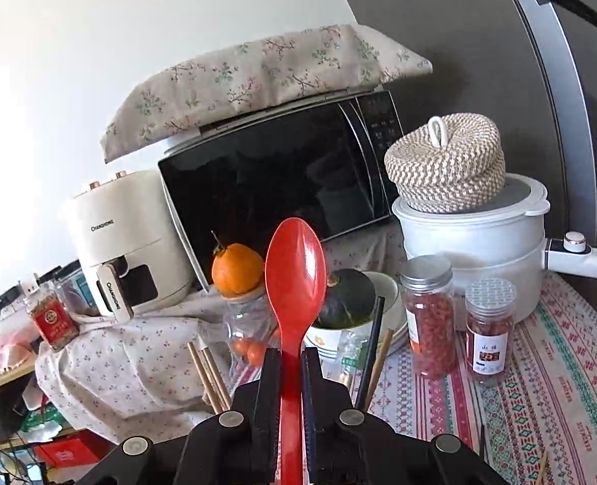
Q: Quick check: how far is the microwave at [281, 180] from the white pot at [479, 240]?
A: 33.8 cm
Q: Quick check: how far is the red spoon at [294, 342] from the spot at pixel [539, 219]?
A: 36.3 cm
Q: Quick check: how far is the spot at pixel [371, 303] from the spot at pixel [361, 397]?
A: 27.9 cm
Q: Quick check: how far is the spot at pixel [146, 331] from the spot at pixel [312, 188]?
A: 42.1 cm
